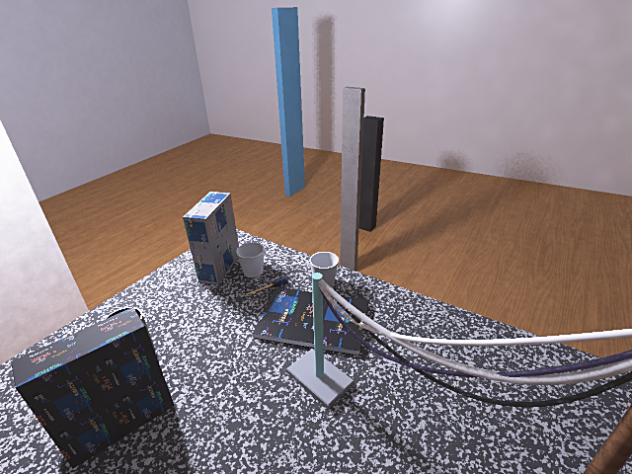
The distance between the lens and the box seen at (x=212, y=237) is 0.95 metres.
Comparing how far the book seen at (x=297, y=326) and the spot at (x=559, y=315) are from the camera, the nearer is the book seen at (x=297, y=326).
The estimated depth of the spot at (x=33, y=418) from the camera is 0.69 metres.
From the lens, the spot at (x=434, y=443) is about 0.63 metres away.
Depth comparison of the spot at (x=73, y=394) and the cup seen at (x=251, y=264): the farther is the cup seen at (x=251, y=264).
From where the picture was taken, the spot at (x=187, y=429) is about 0.66 metres away.
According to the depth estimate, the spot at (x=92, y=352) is 0.55 metres from the camera.
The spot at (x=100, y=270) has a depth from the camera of 2.48 metres.
